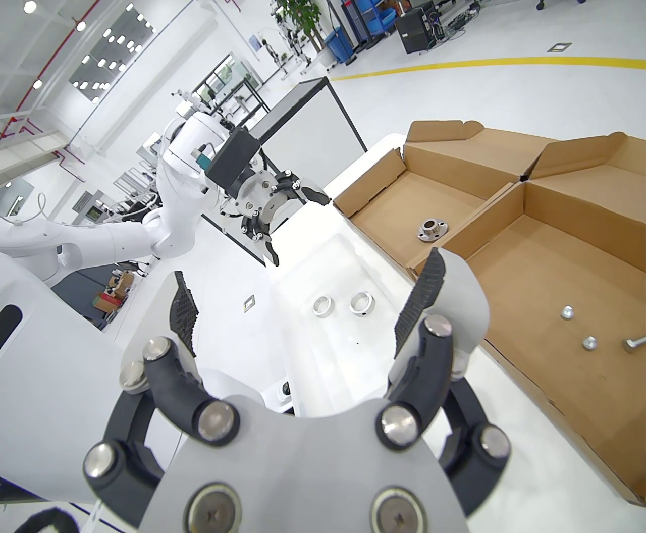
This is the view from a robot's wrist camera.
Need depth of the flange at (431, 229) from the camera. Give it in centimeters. about 44.9 centimeters
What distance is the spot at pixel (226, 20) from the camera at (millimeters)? about 4314 millimeters
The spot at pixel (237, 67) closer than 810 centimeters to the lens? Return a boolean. true
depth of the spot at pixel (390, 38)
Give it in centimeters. about 391.7 centimeters
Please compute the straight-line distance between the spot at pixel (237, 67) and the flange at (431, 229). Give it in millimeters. about 5944 millimeters
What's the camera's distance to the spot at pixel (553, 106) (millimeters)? about 1248 millimeters
